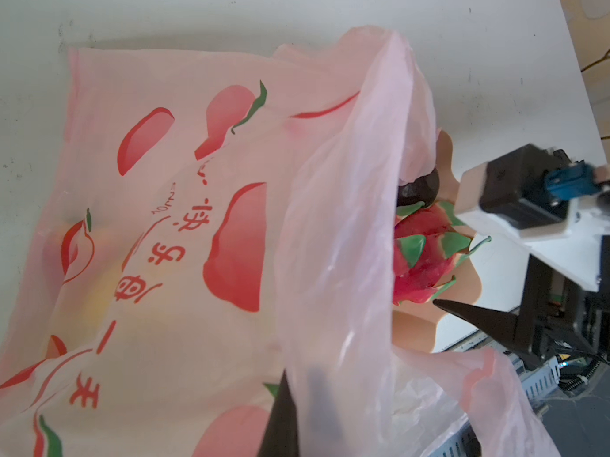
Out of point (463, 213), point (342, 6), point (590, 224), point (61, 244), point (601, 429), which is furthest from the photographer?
point (601, 429)

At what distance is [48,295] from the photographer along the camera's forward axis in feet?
0.875

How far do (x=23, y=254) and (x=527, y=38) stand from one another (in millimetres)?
767

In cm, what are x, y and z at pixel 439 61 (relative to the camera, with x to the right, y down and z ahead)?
(20.3, -23.8, 43.8)

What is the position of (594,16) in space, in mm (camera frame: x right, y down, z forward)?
(556, -383, 550)

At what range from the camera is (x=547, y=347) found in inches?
8.09

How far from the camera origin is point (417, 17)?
43.1 centimetres

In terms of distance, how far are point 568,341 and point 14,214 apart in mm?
448

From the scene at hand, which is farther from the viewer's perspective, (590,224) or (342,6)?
(342,6)

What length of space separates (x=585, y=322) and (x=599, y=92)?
2.115 ft

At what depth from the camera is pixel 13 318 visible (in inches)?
10.20

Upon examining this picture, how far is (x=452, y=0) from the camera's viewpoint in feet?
1.497

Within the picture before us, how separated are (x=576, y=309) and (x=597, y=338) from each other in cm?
2.9

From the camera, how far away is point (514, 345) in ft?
0.699

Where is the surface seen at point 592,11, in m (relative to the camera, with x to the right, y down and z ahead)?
(0.551, -0.392, 0.549)

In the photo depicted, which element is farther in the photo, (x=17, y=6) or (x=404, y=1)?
(x=404, y=1)

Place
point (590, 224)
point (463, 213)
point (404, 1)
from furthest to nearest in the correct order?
point (404, 1)
point (463, 213)
point (590, 224)

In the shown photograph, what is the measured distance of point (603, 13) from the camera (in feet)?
1.769

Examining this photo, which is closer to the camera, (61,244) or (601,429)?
(61,244)

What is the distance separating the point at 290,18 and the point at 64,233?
337 mm

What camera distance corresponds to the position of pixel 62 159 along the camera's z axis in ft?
0.917

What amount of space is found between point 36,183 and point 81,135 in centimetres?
5.6

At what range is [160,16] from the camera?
0.316 metres
